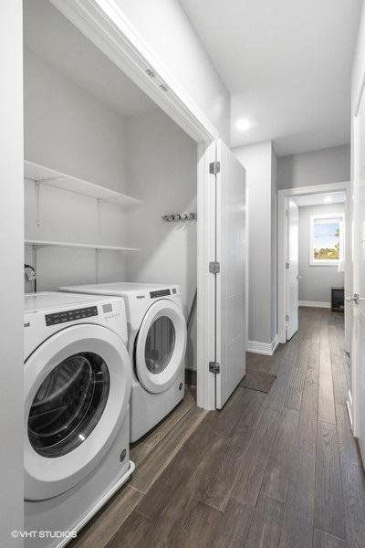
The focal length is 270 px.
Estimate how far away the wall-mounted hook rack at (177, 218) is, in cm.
247.5
